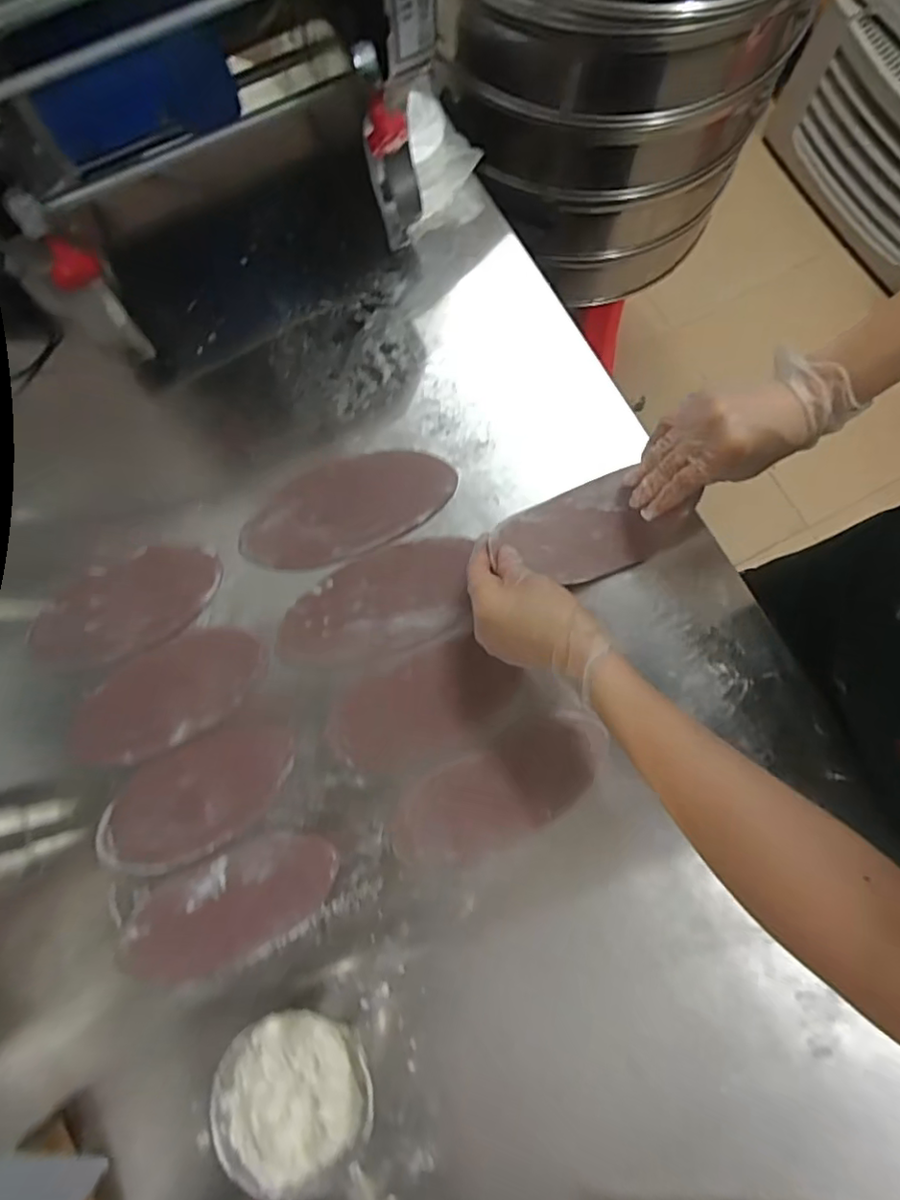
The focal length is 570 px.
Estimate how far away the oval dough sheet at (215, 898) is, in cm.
46.9
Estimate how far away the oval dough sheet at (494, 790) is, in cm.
48.3
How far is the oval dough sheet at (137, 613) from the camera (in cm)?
52.5
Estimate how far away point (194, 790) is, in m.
0.485
